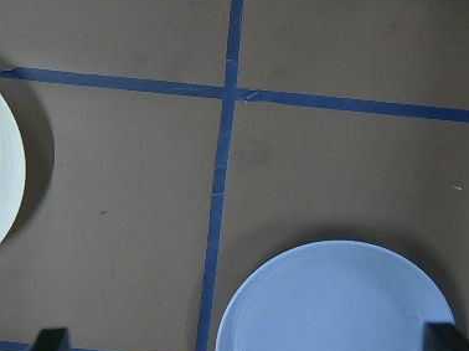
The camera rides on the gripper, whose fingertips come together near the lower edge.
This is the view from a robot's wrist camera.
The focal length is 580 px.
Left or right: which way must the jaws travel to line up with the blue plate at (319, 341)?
Compared with the jaws, the blue plate at (319, 341) is off to the right.
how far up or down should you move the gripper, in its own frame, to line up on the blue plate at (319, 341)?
The gripper's vertical error to the blue plate at (319, 341), expressed in its own frame, is 160mm down.
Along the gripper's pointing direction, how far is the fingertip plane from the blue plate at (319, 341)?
The approach depth from the fingertips to the blue plate at (319, 341) is about 320mm.
